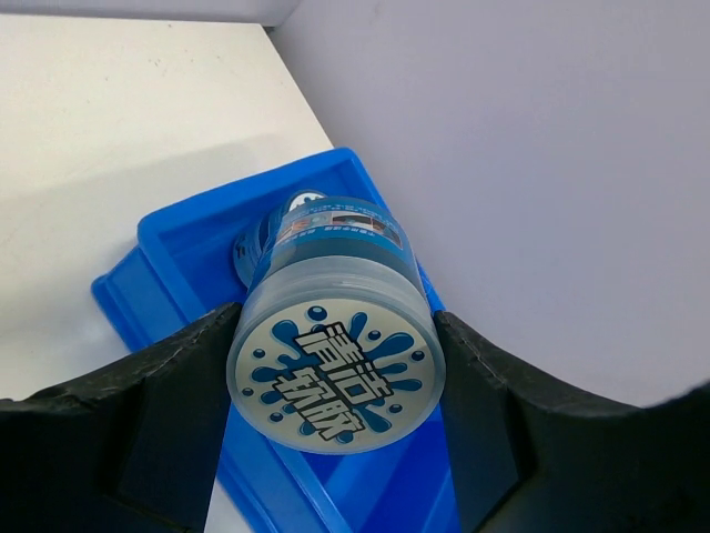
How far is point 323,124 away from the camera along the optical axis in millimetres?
517

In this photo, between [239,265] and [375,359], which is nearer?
[375,359]

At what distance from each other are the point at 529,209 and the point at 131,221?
0.370 m

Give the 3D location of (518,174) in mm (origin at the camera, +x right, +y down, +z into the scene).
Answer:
(166, -97, 442)

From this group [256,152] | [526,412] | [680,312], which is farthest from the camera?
[680,312]

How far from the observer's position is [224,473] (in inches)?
10.04

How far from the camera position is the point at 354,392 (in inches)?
4.99

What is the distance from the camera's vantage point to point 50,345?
22.5cm

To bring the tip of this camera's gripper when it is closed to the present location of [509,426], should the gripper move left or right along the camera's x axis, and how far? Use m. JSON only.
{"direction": "right", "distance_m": 0.033}

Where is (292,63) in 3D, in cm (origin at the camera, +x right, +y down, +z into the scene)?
(-7.3, -24.0, 50.4)

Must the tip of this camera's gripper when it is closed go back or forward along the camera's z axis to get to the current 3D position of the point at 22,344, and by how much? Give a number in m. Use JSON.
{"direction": "forward", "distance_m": 0.067}

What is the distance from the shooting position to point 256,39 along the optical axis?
0.444 meters

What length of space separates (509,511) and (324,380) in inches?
2.40

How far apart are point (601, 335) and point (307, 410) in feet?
1.463

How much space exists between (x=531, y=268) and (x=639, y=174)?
13.6 cm

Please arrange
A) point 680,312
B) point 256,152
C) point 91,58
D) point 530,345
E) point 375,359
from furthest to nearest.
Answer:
point 530,345, point 680,312, point 256,152, point 91,58, point 375,359

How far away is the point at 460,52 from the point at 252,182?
0.281m

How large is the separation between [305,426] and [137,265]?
0.129 m

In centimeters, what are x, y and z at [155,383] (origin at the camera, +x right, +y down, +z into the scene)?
(-3.9, 2.2, 8.4)

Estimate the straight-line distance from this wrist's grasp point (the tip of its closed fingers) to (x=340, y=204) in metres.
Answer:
0.043

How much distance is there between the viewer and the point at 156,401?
8.5cm

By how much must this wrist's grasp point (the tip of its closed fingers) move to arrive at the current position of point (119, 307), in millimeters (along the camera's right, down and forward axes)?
(-123, 3, 87)

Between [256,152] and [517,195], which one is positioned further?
[517,195]

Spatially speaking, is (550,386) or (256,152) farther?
(256,152)

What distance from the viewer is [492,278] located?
0.502m

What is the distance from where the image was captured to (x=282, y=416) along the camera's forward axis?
0.430 ft

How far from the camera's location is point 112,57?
31.4 cm
